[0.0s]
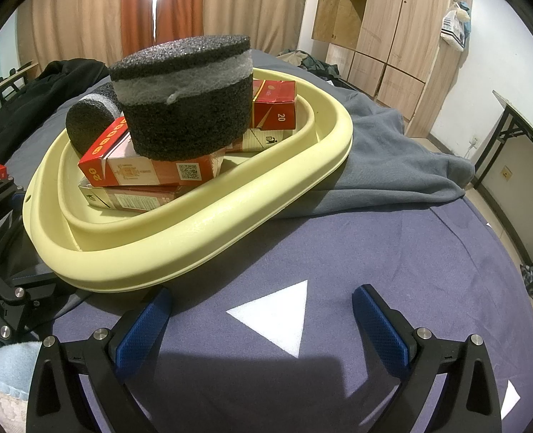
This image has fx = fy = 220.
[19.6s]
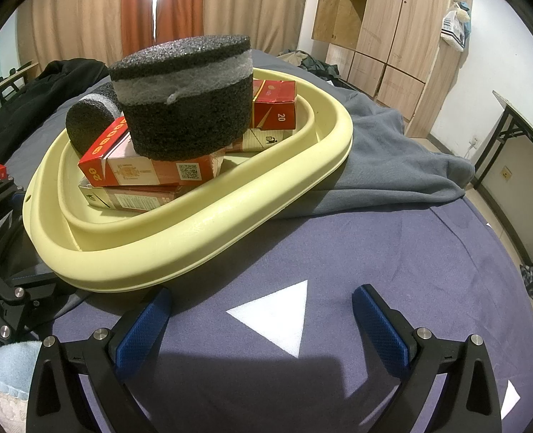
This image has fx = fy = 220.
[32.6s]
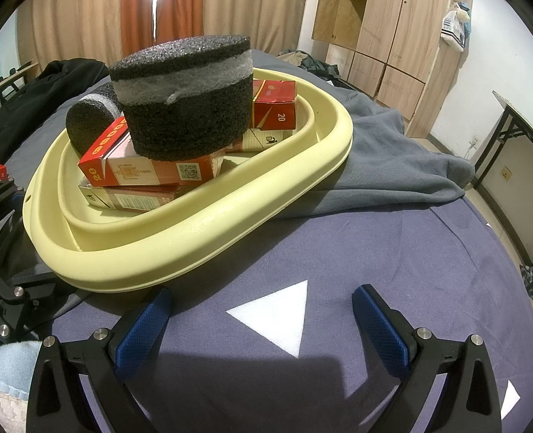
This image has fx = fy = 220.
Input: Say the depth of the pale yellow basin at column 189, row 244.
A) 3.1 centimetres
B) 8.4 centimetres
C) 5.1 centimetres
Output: B
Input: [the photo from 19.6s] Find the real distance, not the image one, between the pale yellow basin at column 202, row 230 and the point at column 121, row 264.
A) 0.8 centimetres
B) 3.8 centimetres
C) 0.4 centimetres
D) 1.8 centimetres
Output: B
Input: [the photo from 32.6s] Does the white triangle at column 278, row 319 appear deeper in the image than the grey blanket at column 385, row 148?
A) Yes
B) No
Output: B
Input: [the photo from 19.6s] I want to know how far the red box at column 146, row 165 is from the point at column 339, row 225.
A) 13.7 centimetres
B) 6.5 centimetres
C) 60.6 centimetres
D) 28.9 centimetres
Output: A
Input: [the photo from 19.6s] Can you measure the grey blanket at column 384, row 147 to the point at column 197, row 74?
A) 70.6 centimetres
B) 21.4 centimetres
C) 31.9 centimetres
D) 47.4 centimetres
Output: B
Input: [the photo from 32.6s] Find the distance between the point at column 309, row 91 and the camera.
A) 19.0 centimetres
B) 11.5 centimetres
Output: A
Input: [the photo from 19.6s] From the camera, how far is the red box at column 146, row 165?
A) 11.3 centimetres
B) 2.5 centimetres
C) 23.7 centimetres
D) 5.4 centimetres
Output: A
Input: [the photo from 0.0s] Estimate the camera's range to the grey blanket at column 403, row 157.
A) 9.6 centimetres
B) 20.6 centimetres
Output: B
